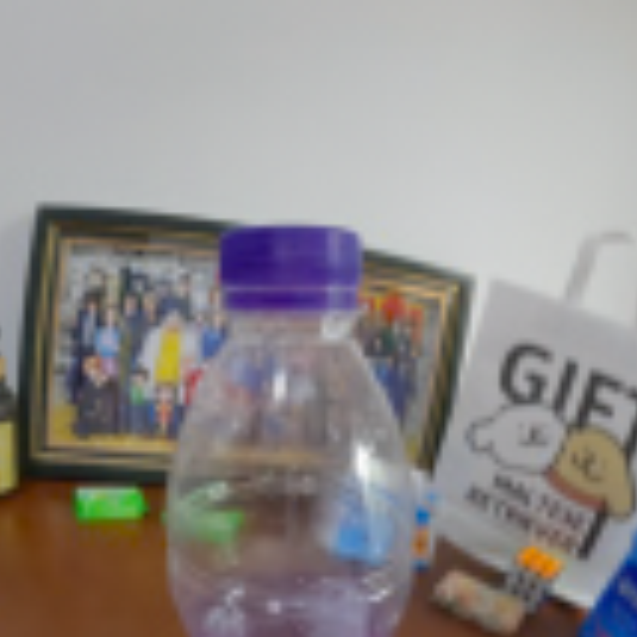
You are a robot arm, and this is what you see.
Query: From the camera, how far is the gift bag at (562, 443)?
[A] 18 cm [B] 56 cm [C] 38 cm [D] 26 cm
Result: [B] 56 cm
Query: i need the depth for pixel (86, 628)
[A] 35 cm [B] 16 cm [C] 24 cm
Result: [A] 35 cm
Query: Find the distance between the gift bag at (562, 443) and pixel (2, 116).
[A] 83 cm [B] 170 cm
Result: [A] 83 cm
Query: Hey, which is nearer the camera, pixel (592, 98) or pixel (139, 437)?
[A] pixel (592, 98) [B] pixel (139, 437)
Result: [B] pixel (139, 437)
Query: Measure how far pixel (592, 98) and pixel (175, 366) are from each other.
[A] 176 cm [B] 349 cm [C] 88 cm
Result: [C] 88 cm
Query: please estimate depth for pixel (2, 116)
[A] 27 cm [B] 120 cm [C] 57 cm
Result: [C] 57 cm
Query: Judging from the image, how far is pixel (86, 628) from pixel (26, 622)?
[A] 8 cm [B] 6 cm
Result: [B] 6 cm
